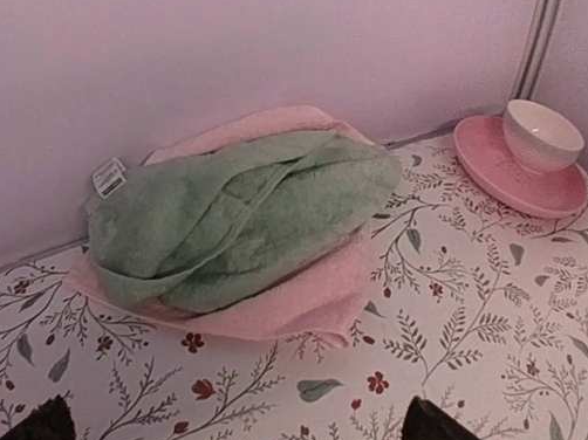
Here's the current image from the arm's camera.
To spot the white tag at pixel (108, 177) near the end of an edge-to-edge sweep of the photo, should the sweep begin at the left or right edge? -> Right.
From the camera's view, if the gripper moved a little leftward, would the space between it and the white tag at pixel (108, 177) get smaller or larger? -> Smaller.
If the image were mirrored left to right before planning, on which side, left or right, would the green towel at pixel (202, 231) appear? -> Right.
